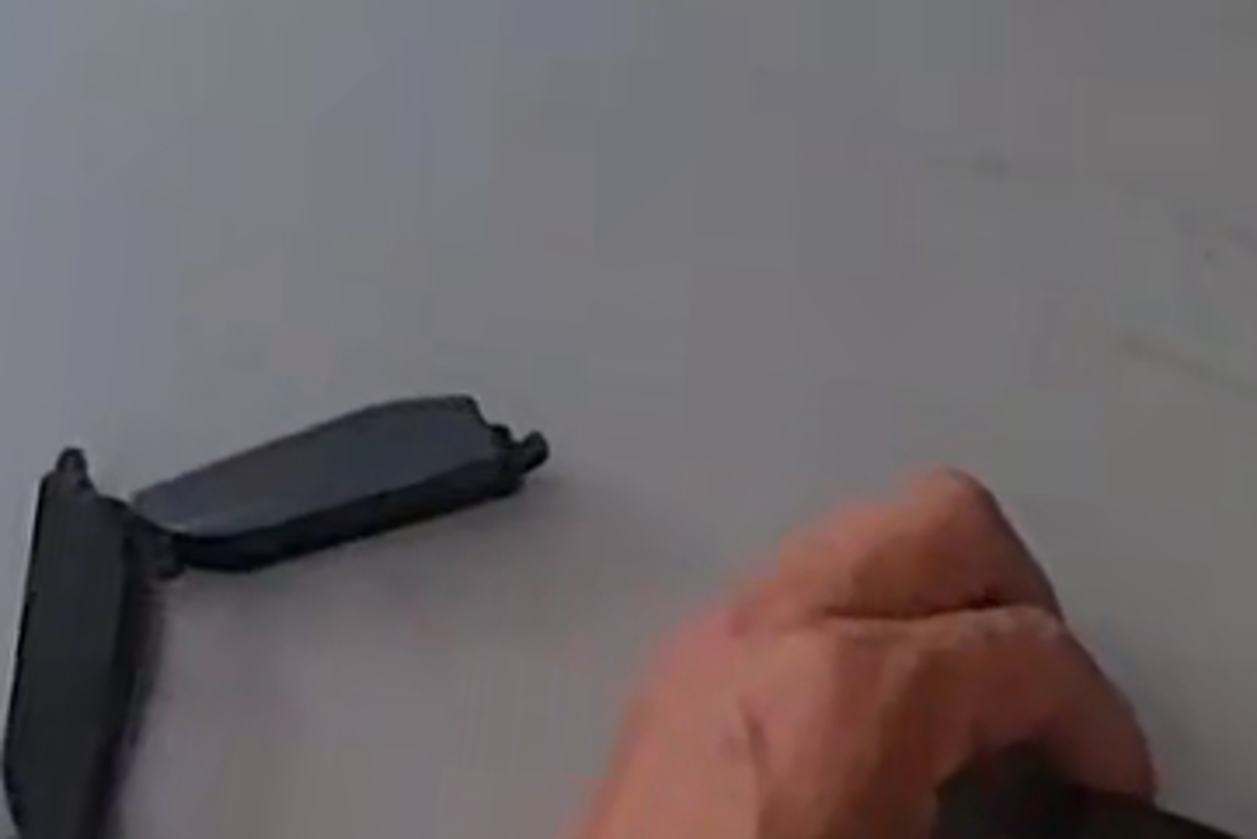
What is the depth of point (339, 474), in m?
0.353
